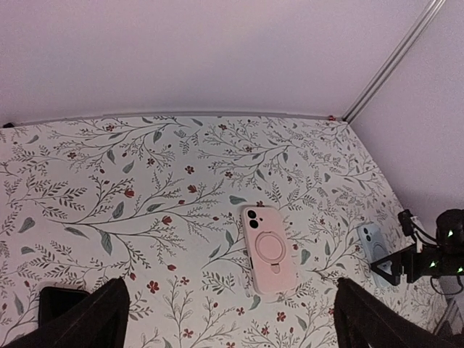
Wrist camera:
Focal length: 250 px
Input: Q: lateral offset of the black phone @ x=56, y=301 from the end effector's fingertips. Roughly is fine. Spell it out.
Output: Left by twenty-two centimetres.
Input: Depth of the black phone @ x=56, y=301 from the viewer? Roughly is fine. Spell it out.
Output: Twenty-three centimetres.
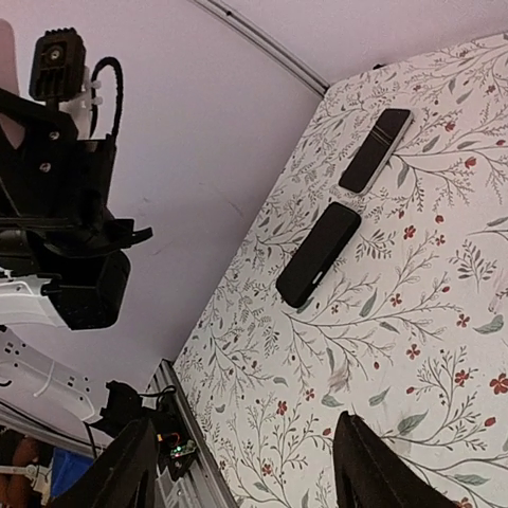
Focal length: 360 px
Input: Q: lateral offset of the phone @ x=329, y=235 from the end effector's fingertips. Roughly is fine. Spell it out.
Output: Right by twelve centimetres.
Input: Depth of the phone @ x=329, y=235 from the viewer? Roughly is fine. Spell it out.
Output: Forty-seven centimetres.
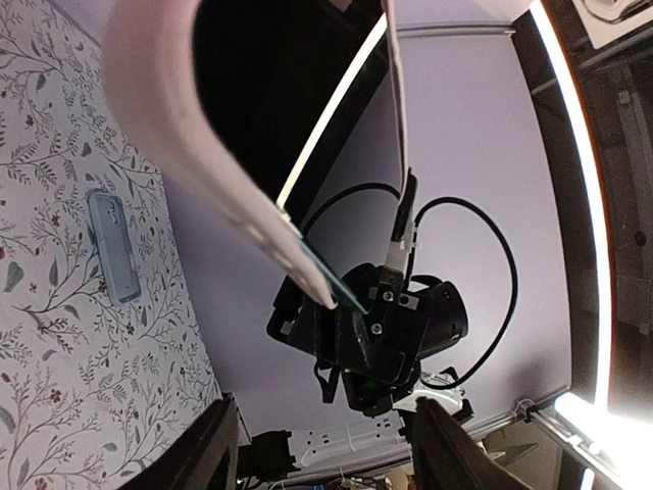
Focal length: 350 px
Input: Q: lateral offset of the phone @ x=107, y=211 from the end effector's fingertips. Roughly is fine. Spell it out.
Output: Left by twenty-eight centimetres.
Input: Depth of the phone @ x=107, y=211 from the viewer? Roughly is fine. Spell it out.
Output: Thirty-nine centimetres.
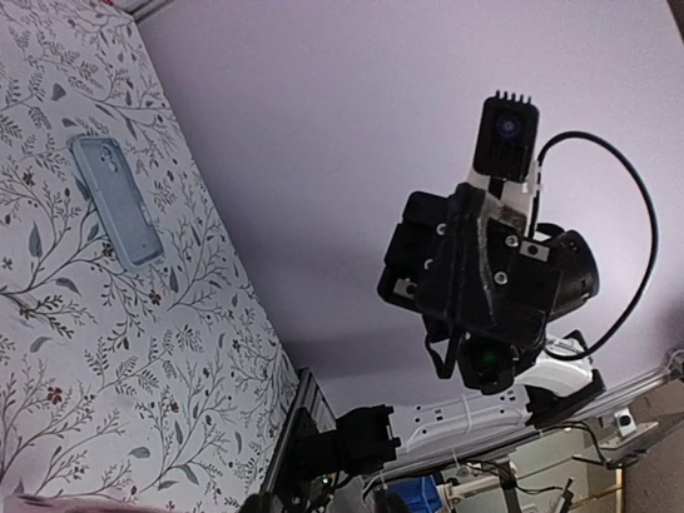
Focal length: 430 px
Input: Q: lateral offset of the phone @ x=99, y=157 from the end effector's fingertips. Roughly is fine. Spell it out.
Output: Left by twenty-three centimetres.
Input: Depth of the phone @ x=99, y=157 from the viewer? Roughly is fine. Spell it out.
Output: Thirty-eight centimetres.
